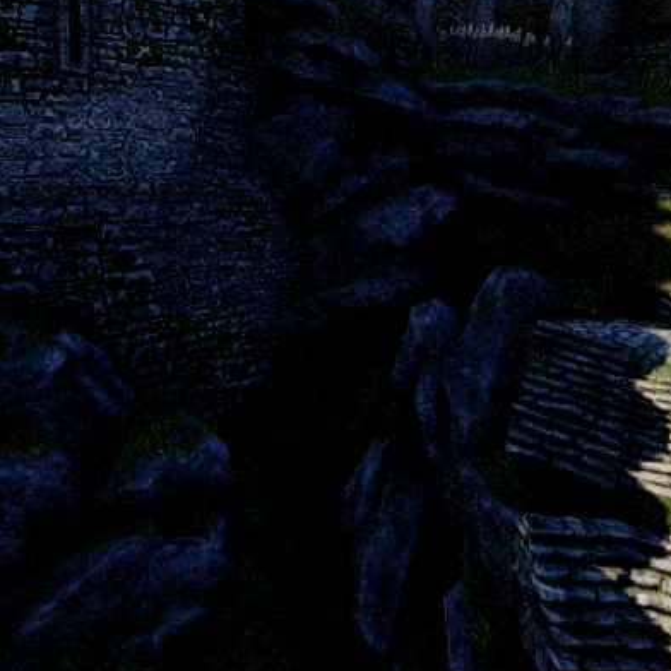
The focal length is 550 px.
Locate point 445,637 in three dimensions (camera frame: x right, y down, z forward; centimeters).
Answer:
(220, 591, 1217)

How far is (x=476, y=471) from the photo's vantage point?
1224 cm

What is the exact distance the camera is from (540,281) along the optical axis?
16192 mm

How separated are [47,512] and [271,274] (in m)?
8.88

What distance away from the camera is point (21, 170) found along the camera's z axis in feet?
41.3

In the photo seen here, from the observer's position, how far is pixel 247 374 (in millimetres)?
17855

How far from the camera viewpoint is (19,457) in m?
11.3

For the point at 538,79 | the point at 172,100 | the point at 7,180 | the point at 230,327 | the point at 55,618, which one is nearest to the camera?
the point at 55,618

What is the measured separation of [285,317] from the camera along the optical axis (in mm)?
18168

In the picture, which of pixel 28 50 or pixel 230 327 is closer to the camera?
pixel 28 50

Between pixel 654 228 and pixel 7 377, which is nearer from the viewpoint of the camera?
pixel 7 377

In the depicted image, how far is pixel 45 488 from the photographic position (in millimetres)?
11680

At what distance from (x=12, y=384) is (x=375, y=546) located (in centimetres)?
889

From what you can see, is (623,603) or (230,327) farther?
(230,327)

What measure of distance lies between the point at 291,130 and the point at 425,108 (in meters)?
4.52

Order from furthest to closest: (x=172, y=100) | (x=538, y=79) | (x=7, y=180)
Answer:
(x=538, y=79) > (x=172, y=100) > (x=7, y=180)

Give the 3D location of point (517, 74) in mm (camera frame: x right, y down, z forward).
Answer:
(6130, -8852, 17365)

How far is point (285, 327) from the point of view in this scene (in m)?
18.3

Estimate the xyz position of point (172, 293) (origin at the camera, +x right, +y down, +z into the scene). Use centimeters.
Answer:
(-474, -133, 1574)

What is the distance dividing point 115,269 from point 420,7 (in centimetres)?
1434

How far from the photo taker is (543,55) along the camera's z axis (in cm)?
2022

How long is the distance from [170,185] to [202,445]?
720 centimetres

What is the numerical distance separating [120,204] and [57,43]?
4.14 m
